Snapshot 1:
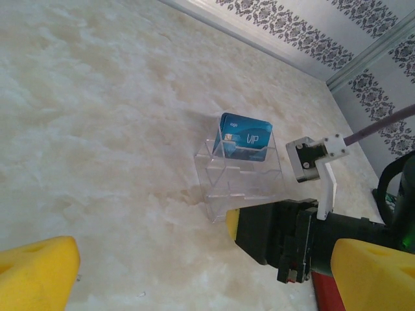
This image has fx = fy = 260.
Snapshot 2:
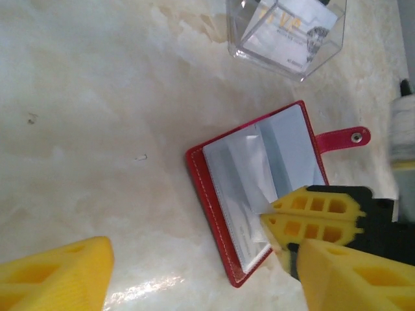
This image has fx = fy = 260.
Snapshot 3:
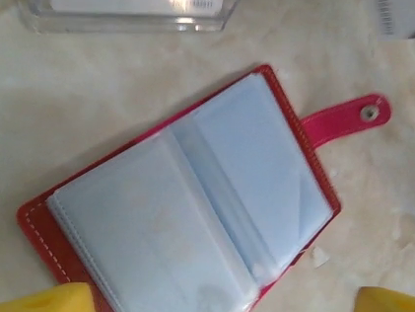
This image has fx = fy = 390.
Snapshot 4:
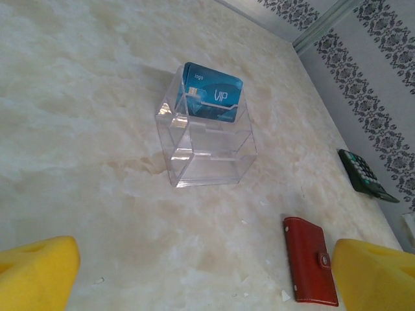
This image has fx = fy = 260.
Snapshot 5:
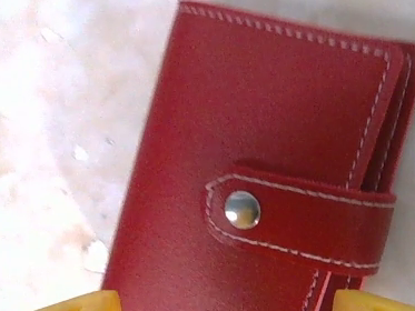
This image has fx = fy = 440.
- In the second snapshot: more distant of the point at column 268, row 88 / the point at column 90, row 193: The point at column 268, row 88
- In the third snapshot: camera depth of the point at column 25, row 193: 0.148 m
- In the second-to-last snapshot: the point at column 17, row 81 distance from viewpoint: 0.226 m
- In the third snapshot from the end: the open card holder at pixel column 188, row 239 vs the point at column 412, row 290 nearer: The open card holder at pixel column 188, row 239
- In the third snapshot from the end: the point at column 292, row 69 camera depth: 0.251 m
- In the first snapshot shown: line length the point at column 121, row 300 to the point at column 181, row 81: 0.324 m
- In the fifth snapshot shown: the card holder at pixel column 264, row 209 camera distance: 0.113 m
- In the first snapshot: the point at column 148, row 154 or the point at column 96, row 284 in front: The point at column 96, row 284
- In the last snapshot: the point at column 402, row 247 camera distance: 0.119 m
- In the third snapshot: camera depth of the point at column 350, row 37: 0.297 m
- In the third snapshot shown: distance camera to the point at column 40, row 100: 0.157 m
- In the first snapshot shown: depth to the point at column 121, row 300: 0.219 m
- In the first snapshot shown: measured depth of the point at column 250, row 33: 0.665 m
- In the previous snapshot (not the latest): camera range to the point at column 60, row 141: 0.225 m
